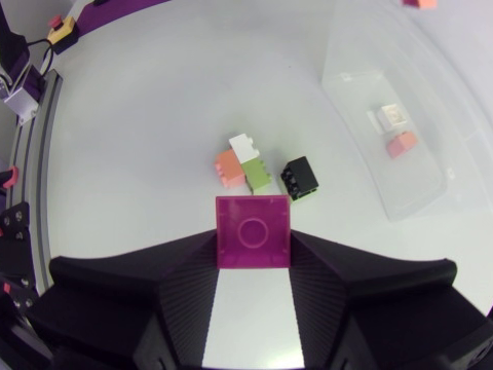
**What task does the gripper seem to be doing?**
Picking up and sorting toy bricks

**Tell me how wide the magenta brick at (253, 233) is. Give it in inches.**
about 1.2 inches

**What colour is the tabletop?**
White or pale grey

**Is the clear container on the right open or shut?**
Open

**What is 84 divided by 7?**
12

